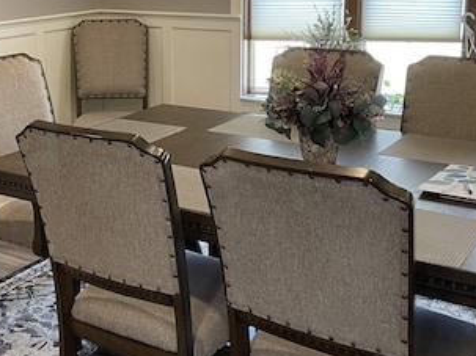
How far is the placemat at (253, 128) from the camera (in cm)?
296.5
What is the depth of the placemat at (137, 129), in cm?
295.9
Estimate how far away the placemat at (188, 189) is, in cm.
220.1
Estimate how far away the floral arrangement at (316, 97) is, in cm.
226.2
